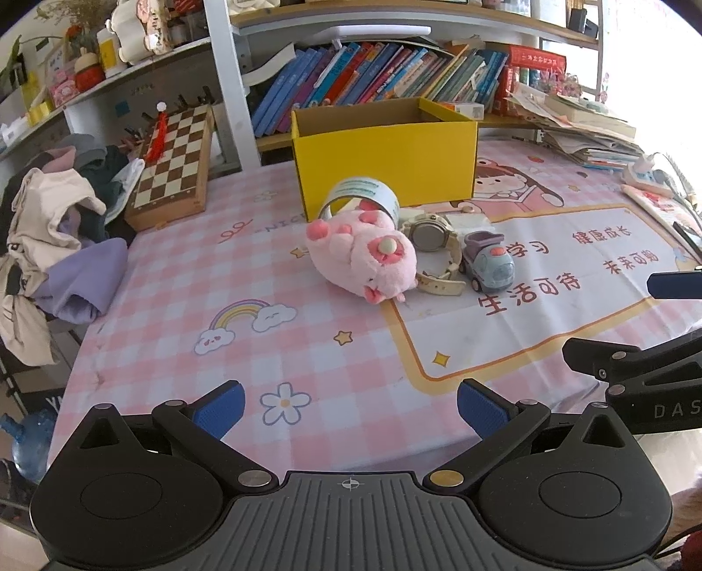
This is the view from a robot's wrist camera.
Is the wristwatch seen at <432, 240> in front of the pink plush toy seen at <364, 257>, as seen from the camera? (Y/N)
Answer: N
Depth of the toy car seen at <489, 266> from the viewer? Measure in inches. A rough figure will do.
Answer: 11 inches
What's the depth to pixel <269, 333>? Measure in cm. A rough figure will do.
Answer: 29 centimeters
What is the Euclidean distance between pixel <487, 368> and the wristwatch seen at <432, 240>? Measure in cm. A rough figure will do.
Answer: 15 centimeters
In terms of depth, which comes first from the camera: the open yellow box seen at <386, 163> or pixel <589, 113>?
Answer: the open yellow box seen at <386, 163>
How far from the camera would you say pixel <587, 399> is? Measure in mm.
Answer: 208 millimeters
